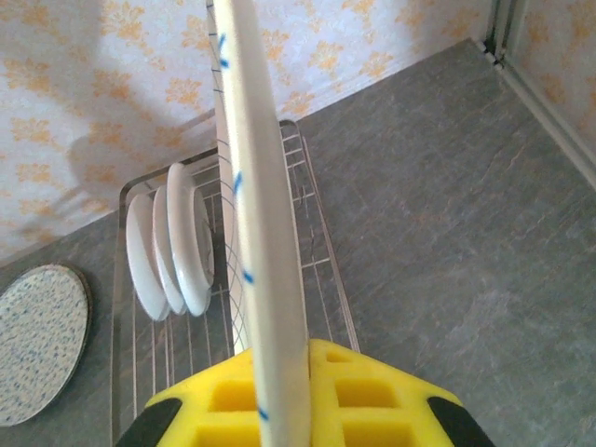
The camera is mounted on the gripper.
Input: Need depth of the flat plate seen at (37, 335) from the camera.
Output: Around 63.0 centimetres.
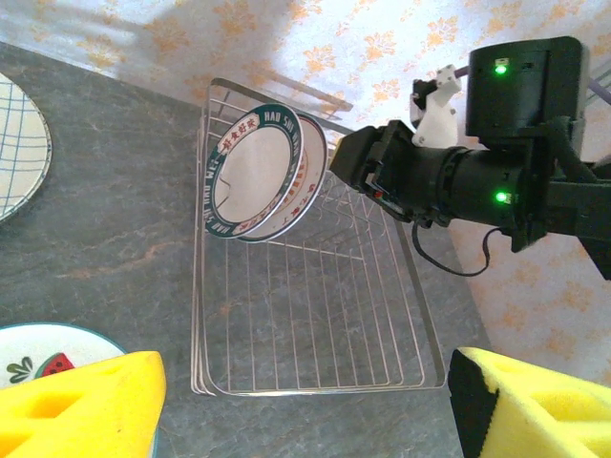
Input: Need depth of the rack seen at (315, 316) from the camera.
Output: Around 53.8 centimetres.
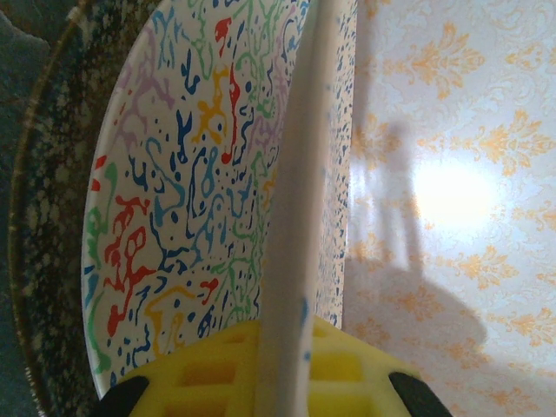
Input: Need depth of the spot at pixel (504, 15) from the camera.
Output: Around 25.9 centimetres.
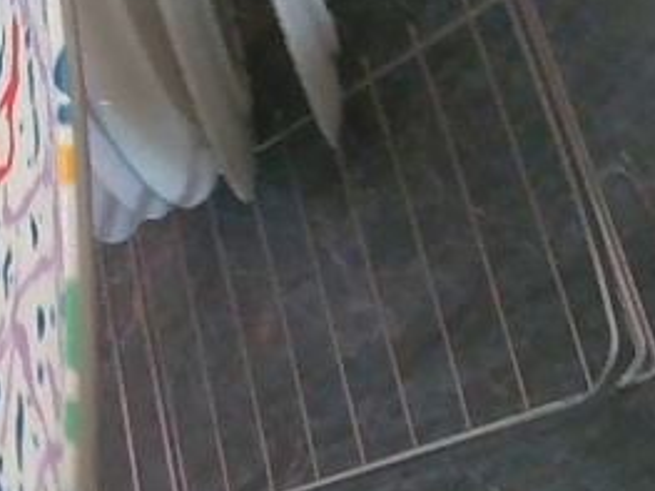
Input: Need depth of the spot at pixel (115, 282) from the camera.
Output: Around 65.1 centimetres.
